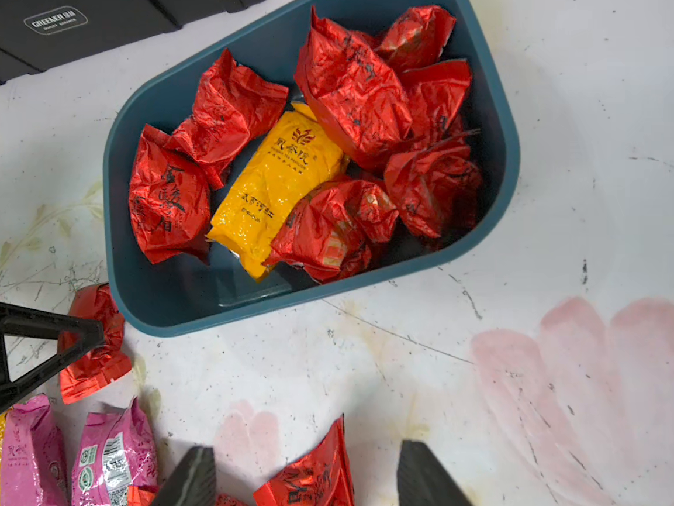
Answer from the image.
The horizontal offset in the image from the tool tip to the red tea bag at (169,188) is 9.7 centimeters left.
The teal storage box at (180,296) is located 21.0 centimeters from the end effector's fingertips.
Relative to the jaws, the side-to-side position of the pink tea bag at (114,464) is 13.2 centimeters left.
